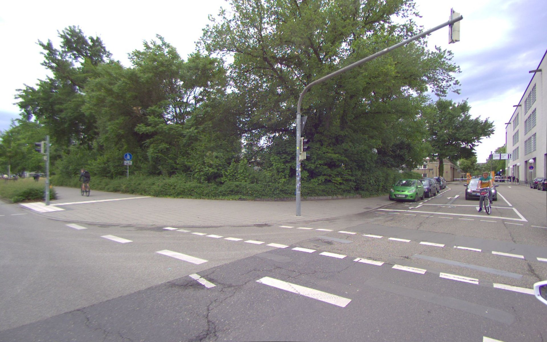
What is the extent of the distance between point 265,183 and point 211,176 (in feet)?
11.9

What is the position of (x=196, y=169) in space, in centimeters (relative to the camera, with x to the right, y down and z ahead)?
(-494, -22, 1744)

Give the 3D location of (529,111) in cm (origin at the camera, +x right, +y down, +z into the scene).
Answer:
(4806, -1129, 5316)

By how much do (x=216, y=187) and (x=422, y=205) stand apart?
1161cm

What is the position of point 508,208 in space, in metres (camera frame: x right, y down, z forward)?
(11.07, 1.61, 13.35)

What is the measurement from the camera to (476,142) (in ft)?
196

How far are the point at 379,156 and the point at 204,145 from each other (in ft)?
64.7

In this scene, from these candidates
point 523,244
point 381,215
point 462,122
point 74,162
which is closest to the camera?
point 523,244

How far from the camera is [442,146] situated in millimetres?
60953

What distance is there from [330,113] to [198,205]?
38.9ft

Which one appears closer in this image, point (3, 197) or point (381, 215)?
point (381, 215)

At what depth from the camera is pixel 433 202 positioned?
52.9 ft

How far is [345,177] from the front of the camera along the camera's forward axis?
20.0 meters

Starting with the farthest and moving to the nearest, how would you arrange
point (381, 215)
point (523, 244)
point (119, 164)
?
point (119, 164)
point (381, 215)
point (523, 244)

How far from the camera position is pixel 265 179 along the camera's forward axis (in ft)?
59.9

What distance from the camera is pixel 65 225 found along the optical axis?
8.22 meters

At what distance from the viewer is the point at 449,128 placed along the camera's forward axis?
189ft

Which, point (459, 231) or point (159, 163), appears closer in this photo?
point (459, 231)

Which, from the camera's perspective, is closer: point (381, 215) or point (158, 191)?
point (381, 215)

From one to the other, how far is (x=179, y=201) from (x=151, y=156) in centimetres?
952

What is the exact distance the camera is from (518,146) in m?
67.3

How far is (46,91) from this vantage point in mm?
31104

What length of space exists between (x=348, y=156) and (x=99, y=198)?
1593 centimetres
